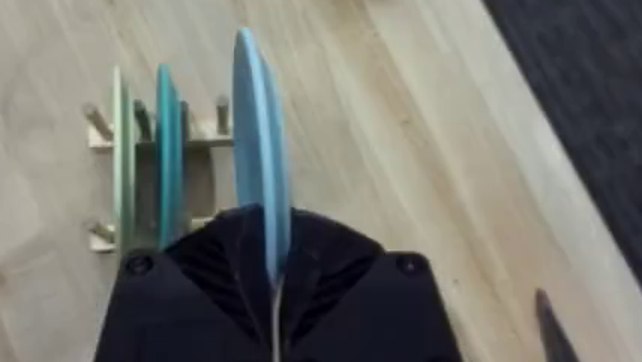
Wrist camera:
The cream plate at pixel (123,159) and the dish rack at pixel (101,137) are 10.8 centimetres apart.
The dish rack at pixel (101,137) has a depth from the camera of 34.8 centimetres.
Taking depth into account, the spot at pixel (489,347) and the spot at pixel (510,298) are 3.8 centimetres apart.
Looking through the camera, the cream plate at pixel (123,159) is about 25.4 centimetres away.
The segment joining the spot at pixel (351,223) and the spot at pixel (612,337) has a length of 20.3 centimetres.
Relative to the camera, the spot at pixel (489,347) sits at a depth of 39.1 centimetres.
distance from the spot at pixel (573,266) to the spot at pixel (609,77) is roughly 126.3 centimetres
